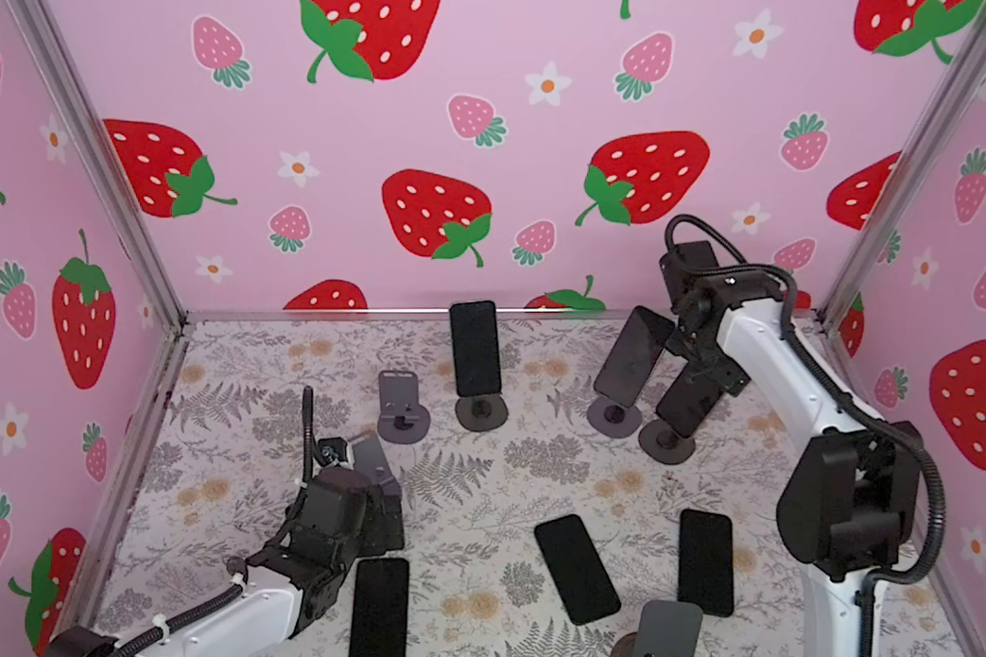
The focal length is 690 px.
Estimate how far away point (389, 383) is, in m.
1.013
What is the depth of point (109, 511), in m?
1.040
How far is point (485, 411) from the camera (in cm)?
110.1
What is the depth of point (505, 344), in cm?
120.0
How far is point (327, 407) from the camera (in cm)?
110.9
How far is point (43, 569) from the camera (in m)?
0.892
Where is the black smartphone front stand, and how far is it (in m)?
(585, 590), 0.907 m
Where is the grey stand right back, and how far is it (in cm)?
(606, 415), 110.0 cm
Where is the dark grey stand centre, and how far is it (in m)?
(479, 413), 1.100 m
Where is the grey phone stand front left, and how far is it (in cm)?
(368, 455), 95.1 cm
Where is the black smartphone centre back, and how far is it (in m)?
(475, 331), 1.016 m
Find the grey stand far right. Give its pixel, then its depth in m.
(658, 439), 1.070 m
